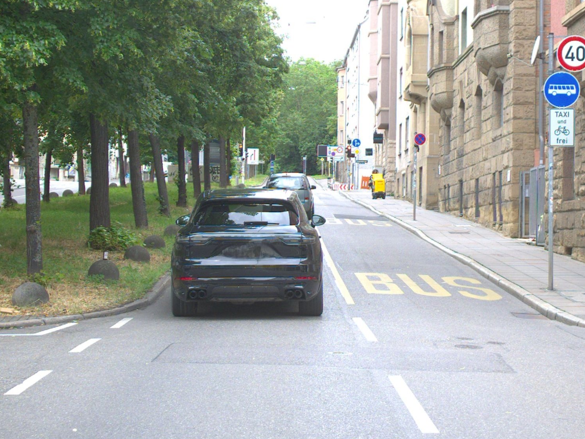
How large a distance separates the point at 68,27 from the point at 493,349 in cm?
779

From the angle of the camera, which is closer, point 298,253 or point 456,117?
point 298,253

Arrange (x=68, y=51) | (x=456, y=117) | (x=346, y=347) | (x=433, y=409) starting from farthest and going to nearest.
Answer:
(x=456, y=117), (x=68, y=51), (x=346, y=347), (x=433, y=409)

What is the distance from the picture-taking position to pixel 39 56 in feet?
56.0

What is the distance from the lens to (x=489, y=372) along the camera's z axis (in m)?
12.5

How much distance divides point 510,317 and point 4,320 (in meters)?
7.09

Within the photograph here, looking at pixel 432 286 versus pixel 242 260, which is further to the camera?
pixel 432 286

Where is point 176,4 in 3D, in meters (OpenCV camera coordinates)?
(-1.55, -2.86, 18.03)

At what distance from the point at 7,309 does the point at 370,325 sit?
15.3ft

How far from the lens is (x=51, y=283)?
19.0 meters

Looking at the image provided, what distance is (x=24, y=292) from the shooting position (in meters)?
18.7

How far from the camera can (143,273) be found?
72.4 ft

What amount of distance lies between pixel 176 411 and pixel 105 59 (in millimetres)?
9508

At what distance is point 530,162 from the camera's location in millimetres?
36968

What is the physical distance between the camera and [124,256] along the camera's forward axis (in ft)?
81.2

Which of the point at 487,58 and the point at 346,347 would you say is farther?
the point at 487,58

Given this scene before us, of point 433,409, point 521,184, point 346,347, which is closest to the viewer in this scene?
point 433,409

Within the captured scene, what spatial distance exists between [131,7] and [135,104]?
147 cm

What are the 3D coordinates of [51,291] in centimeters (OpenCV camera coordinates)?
(-314, 94, 1763)

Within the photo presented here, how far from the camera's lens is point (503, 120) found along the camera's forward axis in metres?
41.0

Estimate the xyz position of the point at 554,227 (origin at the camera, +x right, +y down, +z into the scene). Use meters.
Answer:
(6.60, 0.21, 33.83)

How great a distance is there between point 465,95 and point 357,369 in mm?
38586

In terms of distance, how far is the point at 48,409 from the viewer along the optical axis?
9.56 metres
